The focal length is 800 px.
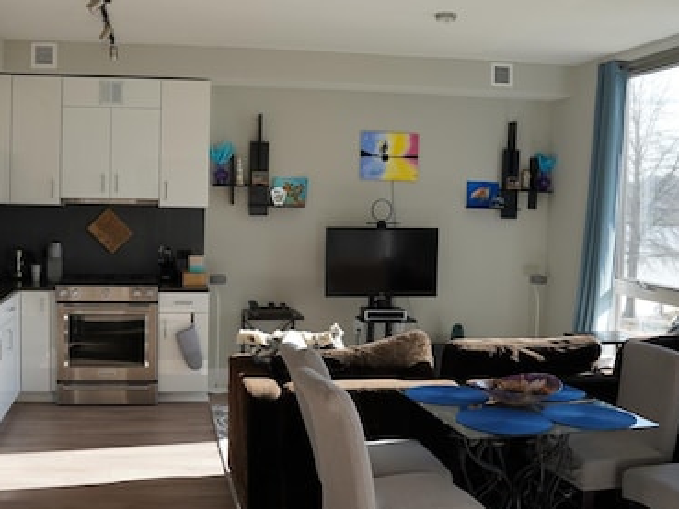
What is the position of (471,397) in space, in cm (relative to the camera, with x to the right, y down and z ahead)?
(56, 61, 350)

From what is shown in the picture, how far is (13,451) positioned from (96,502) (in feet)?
3.64

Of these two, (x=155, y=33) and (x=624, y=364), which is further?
(x=155, y=33)

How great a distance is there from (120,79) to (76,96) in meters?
0.38

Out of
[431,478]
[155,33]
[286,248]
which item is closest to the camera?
[431,478]

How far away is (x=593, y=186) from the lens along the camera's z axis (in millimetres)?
6503

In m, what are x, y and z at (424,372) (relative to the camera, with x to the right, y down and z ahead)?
(0.43, 0.61, 4.18)

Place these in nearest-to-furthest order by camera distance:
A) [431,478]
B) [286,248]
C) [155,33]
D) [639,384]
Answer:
[431,478], [639,384], [155,33], [286,248]

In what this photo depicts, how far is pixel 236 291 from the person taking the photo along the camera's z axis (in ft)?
22.9

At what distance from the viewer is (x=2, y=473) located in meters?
4.58

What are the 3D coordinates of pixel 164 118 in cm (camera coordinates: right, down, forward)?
(-141, -110, 634)

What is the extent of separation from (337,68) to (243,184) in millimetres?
1261

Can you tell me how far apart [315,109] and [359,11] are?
1.92 meters

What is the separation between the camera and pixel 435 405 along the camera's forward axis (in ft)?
11.2

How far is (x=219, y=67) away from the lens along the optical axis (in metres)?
6.34

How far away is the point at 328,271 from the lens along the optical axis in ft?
22.5

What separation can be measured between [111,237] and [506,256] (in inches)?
140

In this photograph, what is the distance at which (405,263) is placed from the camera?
700 centimetres

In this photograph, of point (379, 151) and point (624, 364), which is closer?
point (624, 364)

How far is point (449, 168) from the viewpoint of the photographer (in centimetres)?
729

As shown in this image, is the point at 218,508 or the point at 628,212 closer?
the point at 218,508

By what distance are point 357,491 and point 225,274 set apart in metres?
4.21

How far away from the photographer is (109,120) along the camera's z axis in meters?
6.27
